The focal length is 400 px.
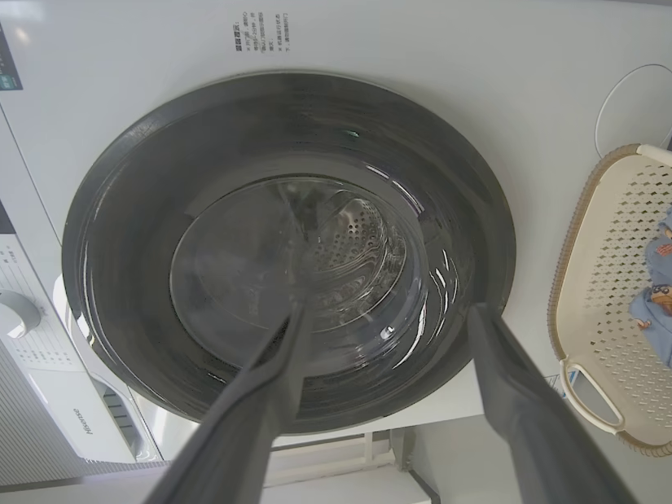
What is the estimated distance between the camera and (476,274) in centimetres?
45.7

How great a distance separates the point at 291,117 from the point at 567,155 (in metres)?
0.309

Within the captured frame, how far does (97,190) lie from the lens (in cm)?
36.6

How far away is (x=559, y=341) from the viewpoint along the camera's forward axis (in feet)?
1.664

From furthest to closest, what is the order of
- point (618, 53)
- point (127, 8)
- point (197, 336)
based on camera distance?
point (197, 336), point (618, 53), point (127, 8)

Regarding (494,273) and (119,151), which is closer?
(119,151)

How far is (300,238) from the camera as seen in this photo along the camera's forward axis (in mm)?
498

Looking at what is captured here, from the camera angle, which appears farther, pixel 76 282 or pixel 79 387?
pixel 79 387

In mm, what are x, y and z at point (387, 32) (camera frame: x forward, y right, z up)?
(368, 46, 195)

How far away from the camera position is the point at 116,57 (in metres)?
0.364

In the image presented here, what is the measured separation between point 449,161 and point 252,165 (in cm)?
18.5

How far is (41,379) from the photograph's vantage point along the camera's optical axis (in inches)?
21.03

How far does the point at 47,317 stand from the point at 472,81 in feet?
1.740

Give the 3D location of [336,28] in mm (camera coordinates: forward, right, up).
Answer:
(365, 2, 194)

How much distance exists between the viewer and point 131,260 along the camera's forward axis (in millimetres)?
420

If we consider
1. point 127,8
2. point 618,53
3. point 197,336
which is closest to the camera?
point 127,8

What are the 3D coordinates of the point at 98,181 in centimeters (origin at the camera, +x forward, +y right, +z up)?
(36.3, -19.8, 5.8)

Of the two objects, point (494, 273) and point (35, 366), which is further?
point (35, 366)

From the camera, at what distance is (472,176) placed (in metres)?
0.390

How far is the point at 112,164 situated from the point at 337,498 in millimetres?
1867

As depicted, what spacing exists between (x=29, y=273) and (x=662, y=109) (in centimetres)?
71.9

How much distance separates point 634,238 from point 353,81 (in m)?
0.401

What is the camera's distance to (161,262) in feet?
1.436
